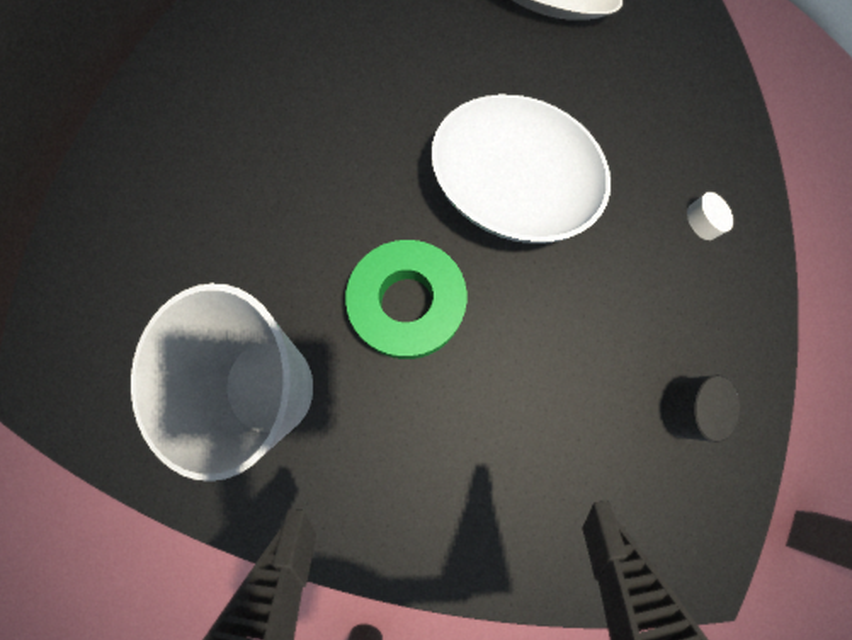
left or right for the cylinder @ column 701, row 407 right
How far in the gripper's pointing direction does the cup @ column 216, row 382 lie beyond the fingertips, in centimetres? 10.0
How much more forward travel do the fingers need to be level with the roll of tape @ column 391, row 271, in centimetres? 14.2
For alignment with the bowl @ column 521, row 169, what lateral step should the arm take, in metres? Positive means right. 0.055
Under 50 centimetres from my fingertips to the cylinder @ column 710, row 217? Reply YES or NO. YES.
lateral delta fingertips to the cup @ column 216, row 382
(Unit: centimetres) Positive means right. -14.2
